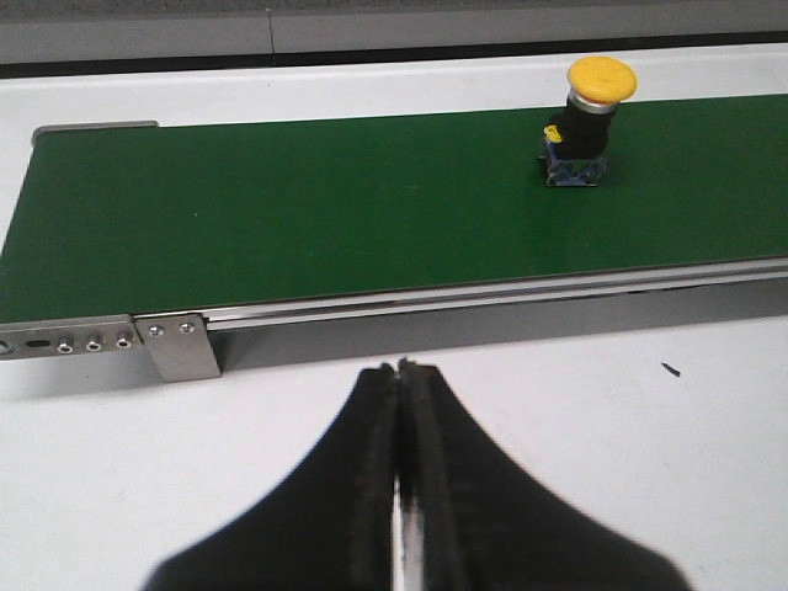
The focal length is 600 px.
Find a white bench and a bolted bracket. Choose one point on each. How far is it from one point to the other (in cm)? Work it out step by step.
White bench: pixel (640, 431), depth ≈ 36.9 cm
Bolted bracket: pixel (179, 346), depth ≈ 33.8 cm
Difference in the image plane ≈ 27.5 cm
Depth difference = 36.9 - 33.8 = 3.1 cm
Distance = √(difference in the image plane² + depth difference²) = √(27.5² + 3.1²) = 27.7 cm
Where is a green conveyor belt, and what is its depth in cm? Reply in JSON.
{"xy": [309, 209], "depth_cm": 36.9}
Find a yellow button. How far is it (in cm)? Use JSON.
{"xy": [590, 121], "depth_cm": 36.0}
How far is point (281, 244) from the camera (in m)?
0.351
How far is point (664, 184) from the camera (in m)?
0.396
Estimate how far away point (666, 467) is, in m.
0.356
